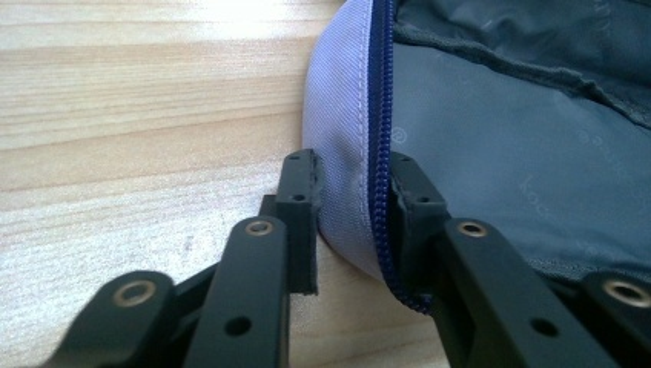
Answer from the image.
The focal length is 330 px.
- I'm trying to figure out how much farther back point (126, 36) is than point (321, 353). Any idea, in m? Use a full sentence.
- The additional distance from the camera to point (126, 36), beyond point (321, 353), is 0.023 meters.
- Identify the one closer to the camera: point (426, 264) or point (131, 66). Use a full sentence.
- In the comparison between point (426, 264) and point (131, 66), the closer to the camera is point (426, 264).
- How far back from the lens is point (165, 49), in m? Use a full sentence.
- By my estimate, point (165, 49) is 0.119 meters from the camera.
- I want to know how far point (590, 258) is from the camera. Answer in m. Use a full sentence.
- Along the camera's viewing axis, point (590, 258) is 0.115 meters out.
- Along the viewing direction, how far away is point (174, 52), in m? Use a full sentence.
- Point (174, 52) has a depth from the camera of 0.119 meters.
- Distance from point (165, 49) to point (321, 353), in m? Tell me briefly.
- Straight-line distance, point (321, 353) to point (165, 49): 0.115 meters.
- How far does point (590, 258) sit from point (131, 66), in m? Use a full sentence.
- The Euclidean distance from point (131, 66) to point (590, 258) measures 0.172 meters.
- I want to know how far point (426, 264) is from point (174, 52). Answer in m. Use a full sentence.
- The distance from point (426, 264) to point (174, 52) is 0.110 meters.
